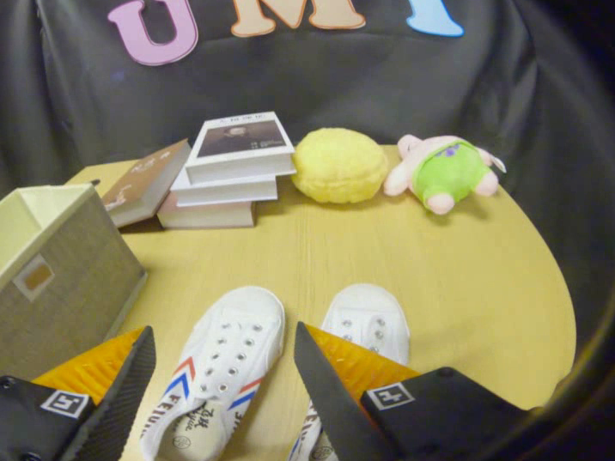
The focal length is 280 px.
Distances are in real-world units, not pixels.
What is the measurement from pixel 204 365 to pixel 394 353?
6.53 inches

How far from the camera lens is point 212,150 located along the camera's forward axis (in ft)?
1.393

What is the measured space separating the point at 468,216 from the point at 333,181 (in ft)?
0.807

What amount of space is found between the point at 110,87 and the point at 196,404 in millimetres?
1024

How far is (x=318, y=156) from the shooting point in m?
0.436

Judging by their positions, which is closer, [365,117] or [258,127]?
[258,127]

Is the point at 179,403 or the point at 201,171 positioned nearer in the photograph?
the point at 179,403

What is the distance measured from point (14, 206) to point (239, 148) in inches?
14.93

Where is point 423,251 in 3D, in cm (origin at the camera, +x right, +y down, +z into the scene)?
(16.8, 3.3, 37.8)

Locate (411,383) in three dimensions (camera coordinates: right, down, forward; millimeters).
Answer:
(42, 60, 82)

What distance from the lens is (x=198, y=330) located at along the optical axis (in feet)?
0.821

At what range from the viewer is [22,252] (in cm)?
14.0

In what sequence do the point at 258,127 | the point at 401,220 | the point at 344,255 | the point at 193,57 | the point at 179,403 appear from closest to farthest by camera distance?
the point at 179,403 → the point at 344,255 → the point at 401,220 → the point at 258,127 → the point at 193,57

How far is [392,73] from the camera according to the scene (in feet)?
2.115

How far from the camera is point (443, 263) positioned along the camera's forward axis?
1.168 ft

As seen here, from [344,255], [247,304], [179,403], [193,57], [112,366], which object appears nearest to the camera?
[112,366]

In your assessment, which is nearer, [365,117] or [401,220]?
[401,220]

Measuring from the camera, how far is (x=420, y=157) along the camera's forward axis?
0.451 metres

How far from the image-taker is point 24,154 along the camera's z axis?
22.12 inches

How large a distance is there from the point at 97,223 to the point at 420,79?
33.11 inches

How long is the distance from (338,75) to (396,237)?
1.811ft

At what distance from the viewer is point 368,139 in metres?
0.473

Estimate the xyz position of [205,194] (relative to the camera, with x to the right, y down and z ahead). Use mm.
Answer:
(-153, -64, 405)
